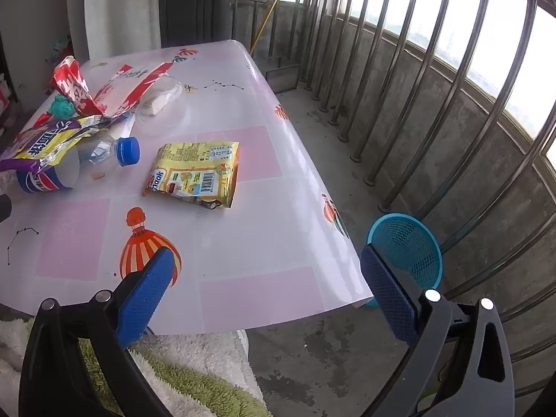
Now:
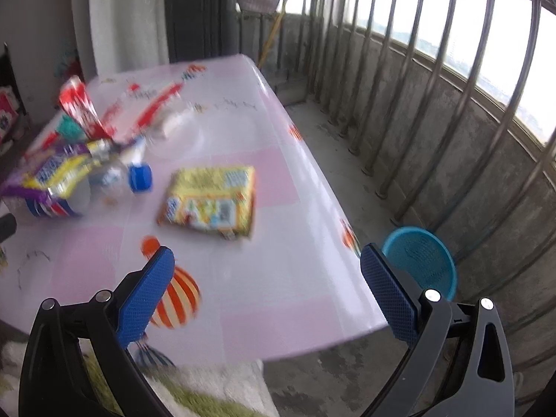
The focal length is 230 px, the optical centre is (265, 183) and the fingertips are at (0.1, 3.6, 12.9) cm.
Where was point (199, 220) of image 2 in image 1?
[182, 190]
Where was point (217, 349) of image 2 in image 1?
[196, 317]
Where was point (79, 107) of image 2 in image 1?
[72, 84]
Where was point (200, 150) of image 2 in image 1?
[187, 128]
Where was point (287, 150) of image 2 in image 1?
[272, 128]
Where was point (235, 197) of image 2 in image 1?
[219, 169]
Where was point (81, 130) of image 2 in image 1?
[73, 108]
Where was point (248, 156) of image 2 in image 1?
[234, 133]
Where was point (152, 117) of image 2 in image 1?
[142, 95]
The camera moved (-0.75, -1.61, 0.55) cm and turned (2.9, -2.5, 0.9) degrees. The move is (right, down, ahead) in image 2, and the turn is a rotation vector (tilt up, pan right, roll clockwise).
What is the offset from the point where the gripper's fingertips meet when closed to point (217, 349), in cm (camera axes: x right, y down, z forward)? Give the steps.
Match in image 1: (196, 317)
Lens distortion: too large to triangulate
Estimated depth ~ 13.9 cm
Right of the camera ~ -3.6 cm
Down from the camera ~ 12.7 cm
From the fingertips = (right, down, depth) - fingertips = (-3.6, 12.7, 13.9) - (0.1, 3.6, 12.9) = (-3.7, 9.1, 1.0) cm
Would closing now pinch that exact spot? no
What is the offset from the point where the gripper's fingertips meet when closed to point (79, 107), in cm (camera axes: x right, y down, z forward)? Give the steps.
Match in image 1: (72, 84)
Lens distortion: too large to triangulate
Estimated depth ~ 16.9 cm
Right of the camera ~ -19.1 cm
Down from the camera ~ -7.8 cm
From the fingertips = (right, down, depth) - fingertips = (-19.1, -7.8, 16.9) - (0.1, 3.6, 12.9) = (-19.2, -11.4, 4.0) cm
Would closing now pinch that exact spot? no
